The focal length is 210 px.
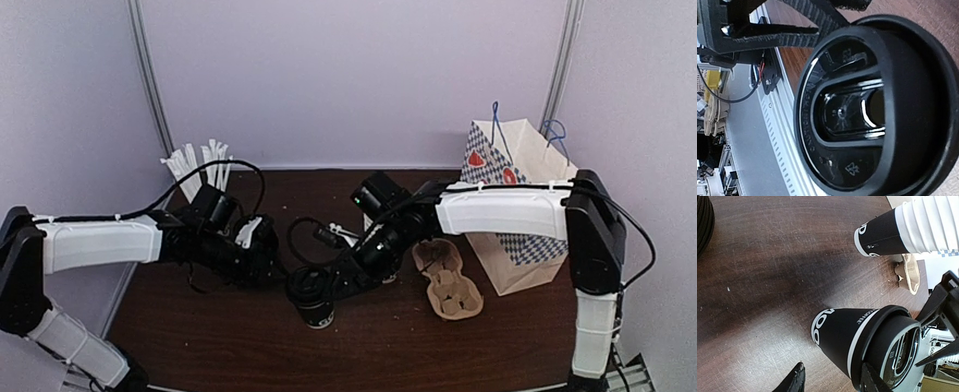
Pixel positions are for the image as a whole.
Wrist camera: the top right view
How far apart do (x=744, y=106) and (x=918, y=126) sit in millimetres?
569

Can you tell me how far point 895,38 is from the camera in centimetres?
6.7

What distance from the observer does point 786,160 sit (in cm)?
36.2

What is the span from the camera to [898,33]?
0.074 meters

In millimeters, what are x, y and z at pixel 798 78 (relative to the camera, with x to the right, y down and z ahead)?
(-50, -33, 337)

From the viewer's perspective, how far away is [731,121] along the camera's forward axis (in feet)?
2.260

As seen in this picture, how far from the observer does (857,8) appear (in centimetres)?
13.1

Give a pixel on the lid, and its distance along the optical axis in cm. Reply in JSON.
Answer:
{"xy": [869, 112], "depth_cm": 7.3}

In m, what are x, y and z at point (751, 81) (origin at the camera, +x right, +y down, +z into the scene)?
(-0.199, -0.042, 0.505)

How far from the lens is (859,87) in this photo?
0.076 m

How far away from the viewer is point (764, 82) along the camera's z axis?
42.2 cm

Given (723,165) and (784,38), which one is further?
(723,165)

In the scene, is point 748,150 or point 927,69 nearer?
point 927,69

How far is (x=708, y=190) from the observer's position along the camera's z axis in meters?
0.818

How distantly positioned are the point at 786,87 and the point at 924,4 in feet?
0.878

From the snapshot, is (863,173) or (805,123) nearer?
(863,173)

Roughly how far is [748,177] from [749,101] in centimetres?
23.5

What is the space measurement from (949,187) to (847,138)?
135 mm
